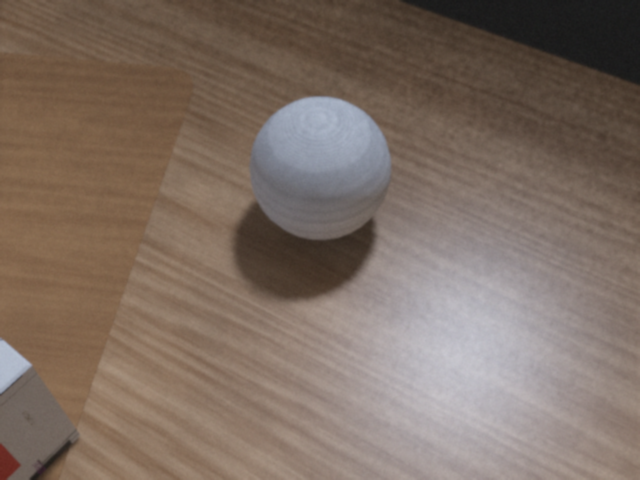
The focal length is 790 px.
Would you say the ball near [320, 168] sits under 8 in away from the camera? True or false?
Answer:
false
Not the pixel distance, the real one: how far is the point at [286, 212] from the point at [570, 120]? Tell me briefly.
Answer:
Roughly 6.0 in in a straight line.
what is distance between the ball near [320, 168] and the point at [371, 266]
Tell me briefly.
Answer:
Looks like 2.2 in.
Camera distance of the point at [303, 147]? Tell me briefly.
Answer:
Looks like 11.5 in.
